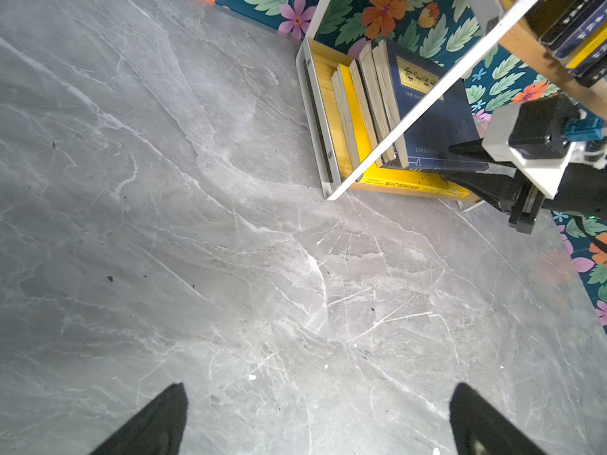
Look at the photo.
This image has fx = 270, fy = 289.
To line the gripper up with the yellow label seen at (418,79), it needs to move 11.9 cm right.
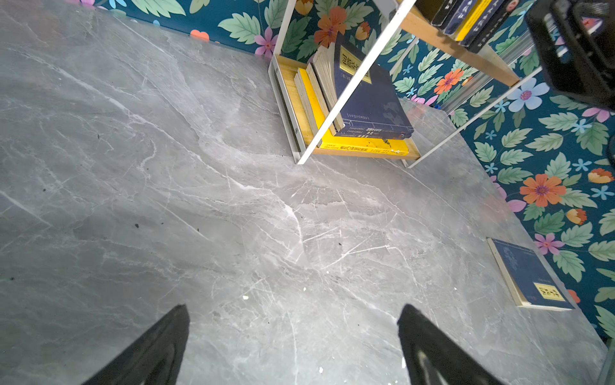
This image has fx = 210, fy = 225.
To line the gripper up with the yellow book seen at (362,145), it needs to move 11.4 cm right.
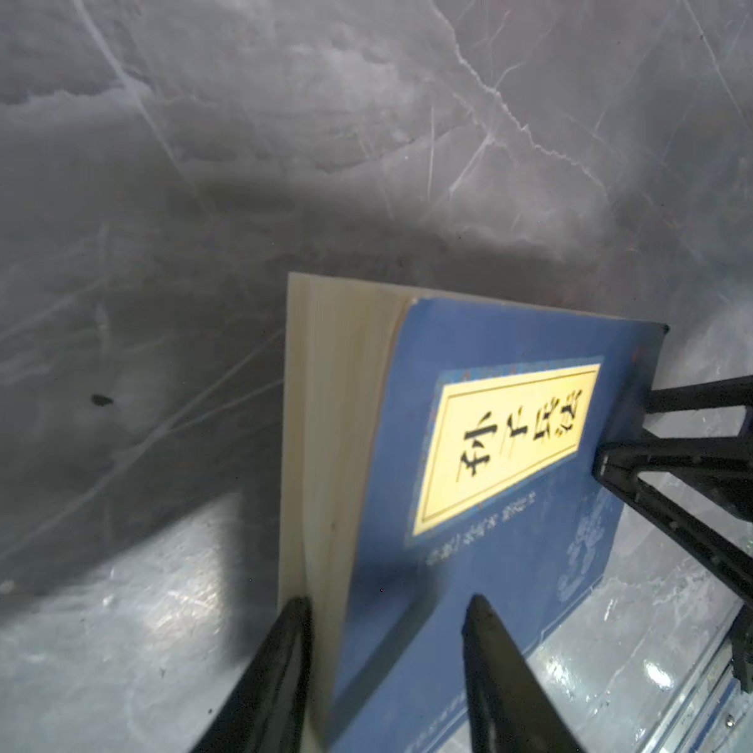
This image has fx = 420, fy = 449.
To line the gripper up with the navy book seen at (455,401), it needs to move 1.4 cm right.
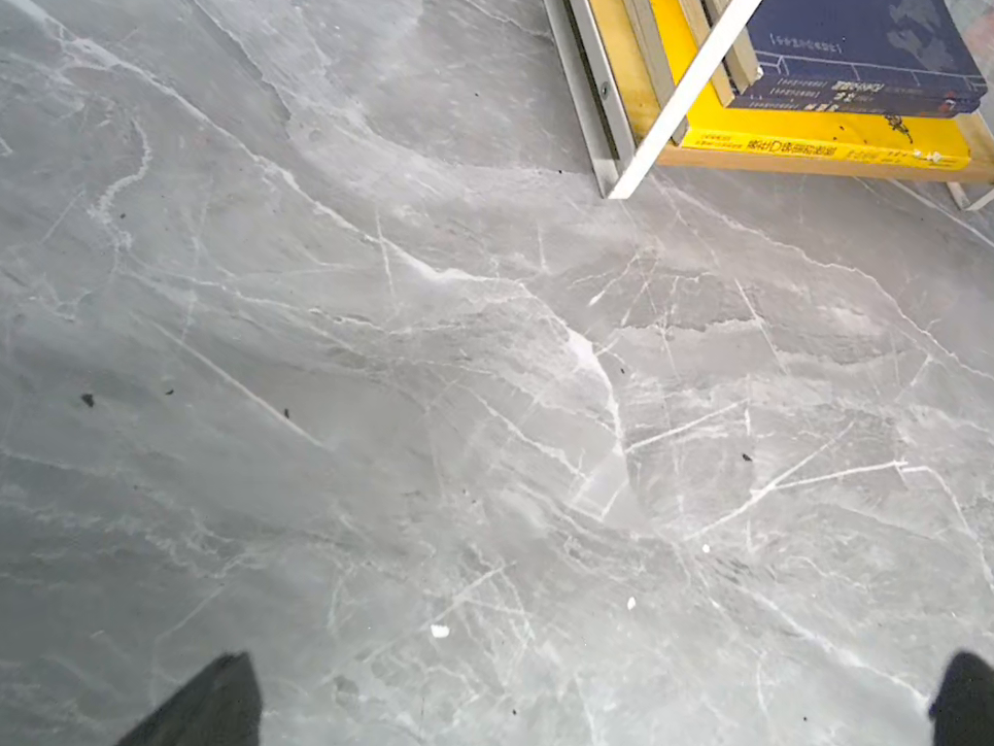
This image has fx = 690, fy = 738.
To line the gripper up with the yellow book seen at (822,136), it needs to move 11.7 cm right.
